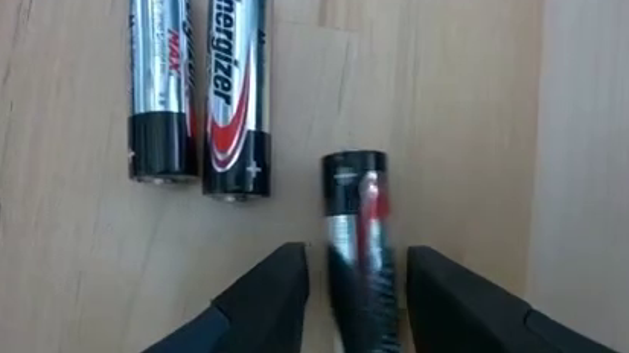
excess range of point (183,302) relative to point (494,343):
0.9 inches
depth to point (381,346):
3.3 inches
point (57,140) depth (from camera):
3.5 inches
